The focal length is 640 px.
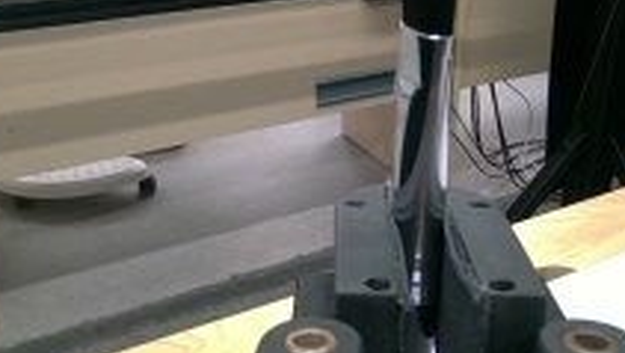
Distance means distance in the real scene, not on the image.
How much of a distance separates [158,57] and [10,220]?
79.6 cm

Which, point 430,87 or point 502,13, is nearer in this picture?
point 430,87

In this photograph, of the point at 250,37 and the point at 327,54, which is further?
the point at 327,54

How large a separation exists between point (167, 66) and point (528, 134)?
1176mm

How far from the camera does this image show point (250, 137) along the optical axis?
89.87 inches

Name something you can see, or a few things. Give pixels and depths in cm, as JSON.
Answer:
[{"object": "makeup brush", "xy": [425, 72], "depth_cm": 8.7}]

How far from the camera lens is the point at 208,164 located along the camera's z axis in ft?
6.92

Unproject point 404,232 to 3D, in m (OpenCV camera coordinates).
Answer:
(0.014, 0.008, 0.095)

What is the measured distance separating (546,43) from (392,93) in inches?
19.59

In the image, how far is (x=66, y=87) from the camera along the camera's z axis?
1291mm

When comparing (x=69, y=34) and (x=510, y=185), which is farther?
(x=510, y=185)

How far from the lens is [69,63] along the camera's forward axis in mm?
1275

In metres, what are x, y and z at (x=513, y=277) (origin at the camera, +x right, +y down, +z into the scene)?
(0.025, 0.013, 0.079)

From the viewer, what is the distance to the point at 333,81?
1539mm

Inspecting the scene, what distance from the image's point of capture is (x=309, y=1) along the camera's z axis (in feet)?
4.67

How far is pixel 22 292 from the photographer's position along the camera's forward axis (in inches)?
59.40

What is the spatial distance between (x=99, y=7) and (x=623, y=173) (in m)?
1.21

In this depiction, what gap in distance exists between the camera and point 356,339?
0.233 ft
